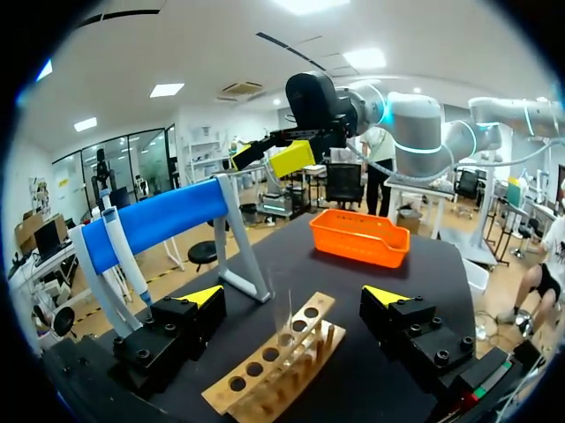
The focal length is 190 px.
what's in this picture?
A robot workspace in a lab, with a dark table holding a wooden rack, an orange basket and a blue and white stand, and another robot arm reaching in from the right.
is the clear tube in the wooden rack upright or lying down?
It's standing upright.
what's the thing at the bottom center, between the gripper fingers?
It's a wooden test tube rack with a row of round holes.
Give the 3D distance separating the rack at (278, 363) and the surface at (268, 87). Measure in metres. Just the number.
4.71
